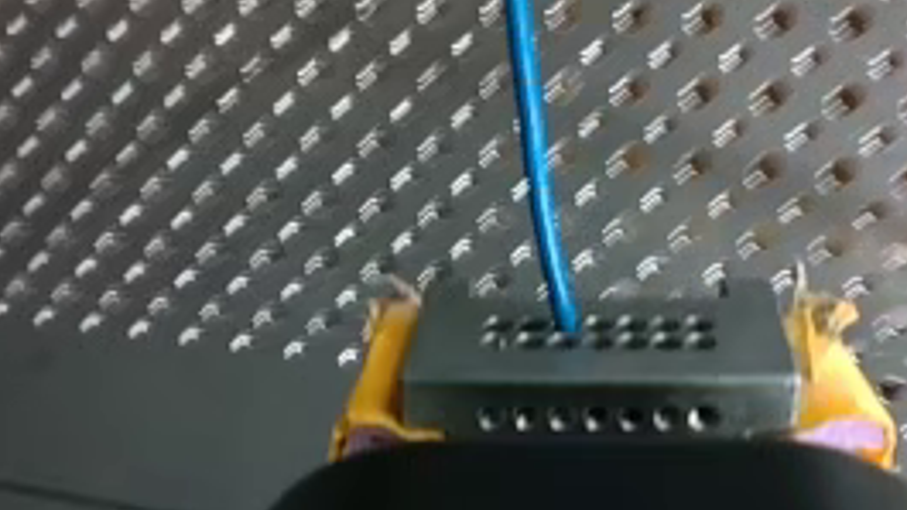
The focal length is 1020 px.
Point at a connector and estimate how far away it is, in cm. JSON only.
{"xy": [597, 395], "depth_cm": 11.2}
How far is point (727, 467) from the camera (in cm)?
8.6
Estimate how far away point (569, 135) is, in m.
0.303
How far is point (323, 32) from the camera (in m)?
0.317
